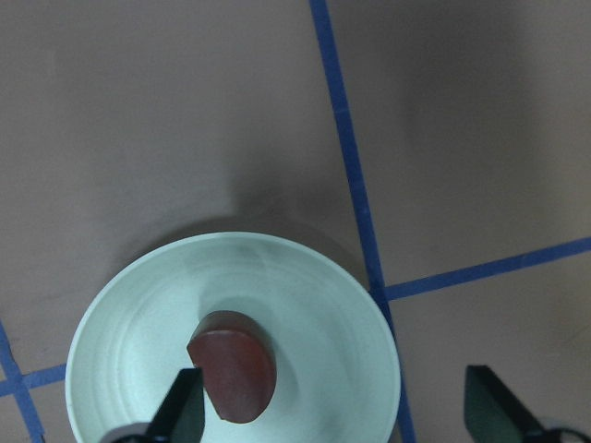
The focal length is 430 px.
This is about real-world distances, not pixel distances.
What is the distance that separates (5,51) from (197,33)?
11.0cm

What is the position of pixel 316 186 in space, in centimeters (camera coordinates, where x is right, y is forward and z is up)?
(1.0, 26.7, 2.1)

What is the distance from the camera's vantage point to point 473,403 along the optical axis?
138 millimetres

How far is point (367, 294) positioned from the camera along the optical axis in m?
0.252

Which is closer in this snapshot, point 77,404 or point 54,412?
point 77,404

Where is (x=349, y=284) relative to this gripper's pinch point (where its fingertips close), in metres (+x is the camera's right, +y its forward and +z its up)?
(0.018, 0.092, 0.021)

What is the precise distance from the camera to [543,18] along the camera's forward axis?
26.0cm

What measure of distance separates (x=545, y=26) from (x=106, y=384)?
13.82 inches

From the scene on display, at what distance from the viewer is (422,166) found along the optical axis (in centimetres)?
26.9

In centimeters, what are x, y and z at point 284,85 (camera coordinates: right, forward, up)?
(-0.9, 25.6, 8.1)

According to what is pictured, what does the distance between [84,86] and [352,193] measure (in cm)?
17.1

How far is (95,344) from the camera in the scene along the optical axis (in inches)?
10.06

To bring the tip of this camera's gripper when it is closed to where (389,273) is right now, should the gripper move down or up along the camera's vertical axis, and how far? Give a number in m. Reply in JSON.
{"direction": "up", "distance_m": 0.024}

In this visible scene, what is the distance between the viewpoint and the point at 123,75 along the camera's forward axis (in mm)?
249

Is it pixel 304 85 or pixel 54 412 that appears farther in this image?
pixel 54 412

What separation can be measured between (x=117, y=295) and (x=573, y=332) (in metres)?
0.301

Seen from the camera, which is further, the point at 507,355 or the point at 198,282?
the point at 507,355

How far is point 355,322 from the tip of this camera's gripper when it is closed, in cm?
11.4

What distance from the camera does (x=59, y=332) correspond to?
270mm

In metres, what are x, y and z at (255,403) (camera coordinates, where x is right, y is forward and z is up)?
(-0.025, 0.244, -0.105)

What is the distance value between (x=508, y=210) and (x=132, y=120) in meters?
0.242

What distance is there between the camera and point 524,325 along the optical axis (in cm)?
29.1

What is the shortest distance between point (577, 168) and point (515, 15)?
10.5 centimetres

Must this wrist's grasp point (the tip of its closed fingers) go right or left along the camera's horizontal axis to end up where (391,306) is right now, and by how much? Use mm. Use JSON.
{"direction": "right", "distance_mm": 49}

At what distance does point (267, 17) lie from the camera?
0.250 m
